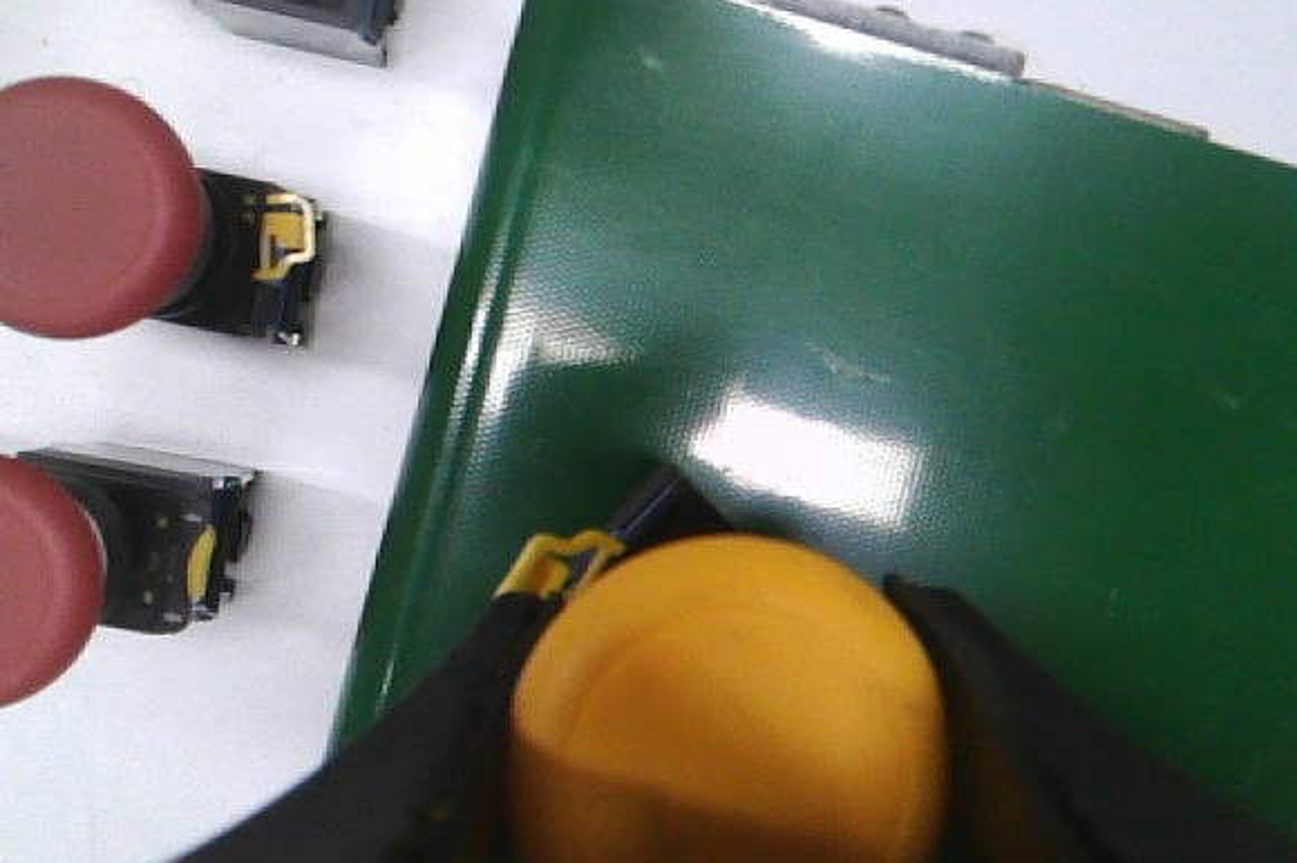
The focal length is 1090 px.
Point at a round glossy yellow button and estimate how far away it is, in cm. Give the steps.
Location: (732, 752)
Endpoints: (513, 764), (947, 764)
Size in the image = 947 - 513 = 434 px
Actual size ~ 3.9 cm
Depth = focal length * actual size / size in the image = 1090 * 3.9 / 434 = 9.8 cm
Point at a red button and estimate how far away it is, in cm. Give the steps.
Location: (101, 193)
Endpoints: (103, 86), (103, 334)
Size in the image = 334 - 86 = 248 px
Actual size ~ 3.5 cm
Depth = focal length * actual size / size in the image = 1090 * 3.5 / 248 = 15.4 cm
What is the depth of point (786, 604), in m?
0.10
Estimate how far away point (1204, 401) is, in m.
0.18
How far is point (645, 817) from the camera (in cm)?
9.1
